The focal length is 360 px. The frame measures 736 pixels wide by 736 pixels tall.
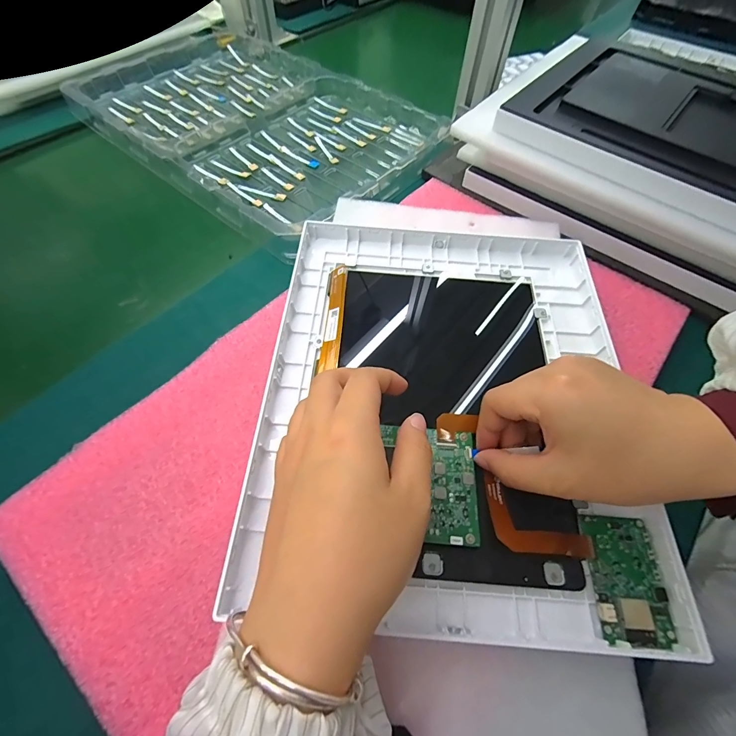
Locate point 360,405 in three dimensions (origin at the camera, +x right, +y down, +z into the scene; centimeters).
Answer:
(-0.4, 1.7, 16.9)

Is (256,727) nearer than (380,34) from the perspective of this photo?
Yes

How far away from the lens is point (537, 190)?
38.5 cm

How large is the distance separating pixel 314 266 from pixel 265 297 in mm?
58

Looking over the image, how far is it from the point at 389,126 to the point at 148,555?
562mm

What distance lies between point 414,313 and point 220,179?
610mm

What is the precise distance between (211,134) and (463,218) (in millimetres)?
369

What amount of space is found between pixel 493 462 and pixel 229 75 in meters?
0.695

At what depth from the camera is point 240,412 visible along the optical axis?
0.269 metres

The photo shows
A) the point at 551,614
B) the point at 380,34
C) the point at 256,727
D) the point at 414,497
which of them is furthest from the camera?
the point at 380,34

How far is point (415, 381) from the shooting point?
1.316 meters

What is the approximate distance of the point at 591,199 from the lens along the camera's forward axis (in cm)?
35.7

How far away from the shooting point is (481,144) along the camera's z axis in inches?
14.76

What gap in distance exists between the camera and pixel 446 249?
33.6 centimetres

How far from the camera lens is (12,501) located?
0.231 m

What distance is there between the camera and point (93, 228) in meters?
0.685

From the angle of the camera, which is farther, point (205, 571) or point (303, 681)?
point (205, 571)

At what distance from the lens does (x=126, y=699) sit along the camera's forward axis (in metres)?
0.188

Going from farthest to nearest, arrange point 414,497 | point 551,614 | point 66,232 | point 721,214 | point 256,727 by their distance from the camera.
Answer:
point 66,232, point 721,214, point 551,614, point 414,497, point 256,727

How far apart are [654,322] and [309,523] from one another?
0.348 meters

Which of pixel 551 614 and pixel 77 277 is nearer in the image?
pixel 551 614

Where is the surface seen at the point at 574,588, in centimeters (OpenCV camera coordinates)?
(11.7, 12.5, 20.4)

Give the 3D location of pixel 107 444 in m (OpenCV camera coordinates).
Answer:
(-0.185, 0.054, 0.254)
